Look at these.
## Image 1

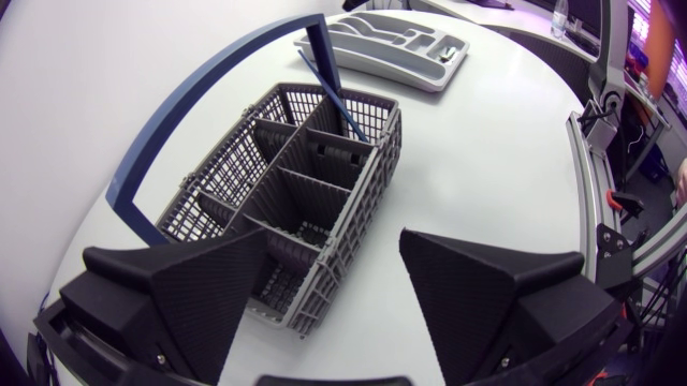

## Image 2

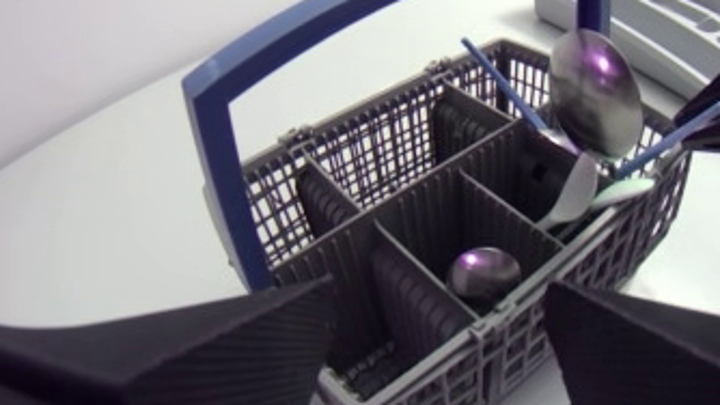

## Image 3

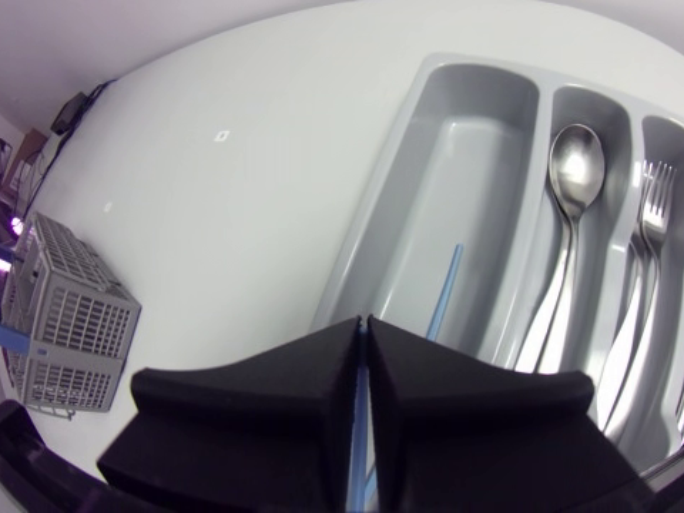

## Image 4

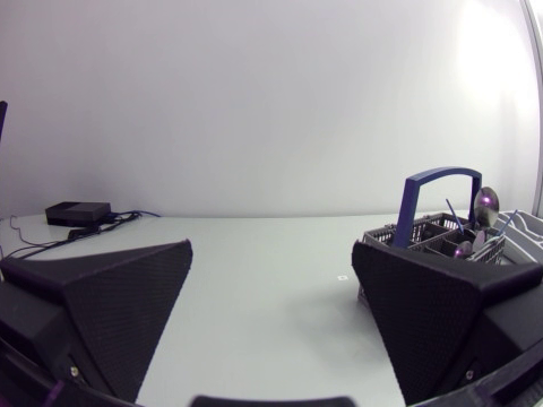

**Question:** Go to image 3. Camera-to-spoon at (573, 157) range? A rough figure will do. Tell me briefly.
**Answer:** 6 inches or so.

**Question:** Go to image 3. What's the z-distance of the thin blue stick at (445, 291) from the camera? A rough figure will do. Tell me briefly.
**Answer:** 8 inches from the camera.

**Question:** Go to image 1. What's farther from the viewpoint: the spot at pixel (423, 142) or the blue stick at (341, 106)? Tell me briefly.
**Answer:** It would be the spot at pixel (423, 142).

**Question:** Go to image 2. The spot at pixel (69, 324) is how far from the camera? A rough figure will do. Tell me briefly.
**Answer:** Approximately 14 inches.

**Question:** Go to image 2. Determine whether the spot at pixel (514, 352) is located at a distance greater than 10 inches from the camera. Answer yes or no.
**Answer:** no

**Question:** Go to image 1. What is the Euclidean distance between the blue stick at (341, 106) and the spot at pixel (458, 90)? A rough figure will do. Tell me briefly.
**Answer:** Approximately 12 inches.

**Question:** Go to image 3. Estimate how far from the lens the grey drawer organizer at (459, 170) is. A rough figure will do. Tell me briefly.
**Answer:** That's 9 inches.

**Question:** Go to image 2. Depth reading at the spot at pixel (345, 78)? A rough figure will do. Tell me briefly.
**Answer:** 21 inches.

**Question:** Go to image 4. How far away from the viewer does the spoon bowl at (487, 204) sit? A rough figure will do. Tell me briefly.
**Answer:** Its depth is about 9 inches.

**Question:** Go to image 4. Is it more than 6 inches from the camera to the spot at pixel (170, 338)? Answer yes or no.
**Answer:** yes

